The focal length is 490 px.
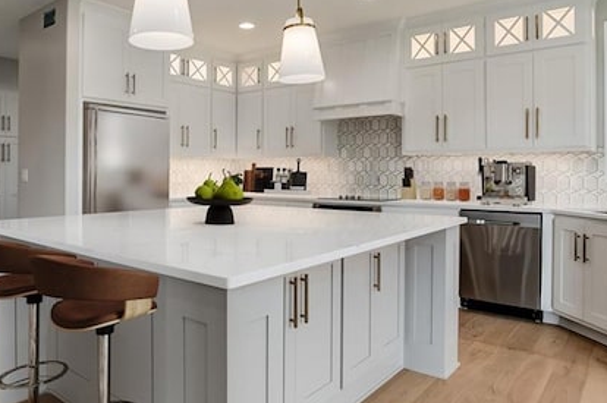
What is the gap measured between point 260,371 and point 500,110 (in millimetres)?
3585

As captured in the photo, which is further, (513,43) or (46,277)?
(513,43)

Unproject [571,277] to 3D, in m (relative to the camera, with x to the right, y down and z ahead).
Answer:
(1.88, 0.53, 3.82)

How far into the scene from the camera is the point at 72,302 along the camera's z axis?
1584 millimetres

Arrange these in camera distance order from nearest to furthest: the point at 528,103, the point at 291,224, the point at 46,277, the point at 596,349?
the point at 46,277 < the point at 291,224 < the point at 596,349 < the point at 528,103

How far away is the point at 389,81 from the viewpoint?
470 cm

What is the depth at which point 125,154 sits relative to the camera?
13.6 ft

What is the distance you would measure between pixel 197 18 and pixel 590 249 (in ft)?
11.9

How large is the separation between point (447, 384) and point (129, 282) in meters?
2.03

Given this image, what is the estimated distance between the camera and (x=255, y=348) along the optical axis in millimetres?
1417

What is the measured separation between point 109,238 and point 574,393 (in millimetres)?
2453

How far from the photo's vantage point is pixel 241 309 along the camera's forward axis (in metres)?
1.36

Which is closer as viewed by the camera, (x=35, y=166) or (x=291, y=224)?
(x=291, y=224)

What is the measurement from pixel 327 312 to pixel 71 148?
2.67 m

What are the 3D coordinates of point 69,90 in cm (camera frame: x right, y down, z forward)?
(-189, -90, 371)

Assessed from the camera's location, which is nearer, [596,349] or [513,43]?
[596,349]

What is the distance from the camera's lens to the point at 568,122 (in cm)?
403

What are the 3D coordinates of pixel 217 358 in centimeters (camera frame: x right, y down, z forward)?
(-24, 43, 136)

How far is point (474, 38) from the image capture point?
4.42 m

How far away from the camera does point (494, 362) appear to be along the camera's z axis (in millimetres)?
3136

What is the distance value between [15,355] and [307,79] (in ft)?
6.60

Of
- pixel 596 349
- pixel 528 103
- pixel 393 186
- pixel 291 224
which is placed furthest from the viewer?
pixel 393 186

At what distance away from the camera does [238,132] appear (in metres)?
5.86
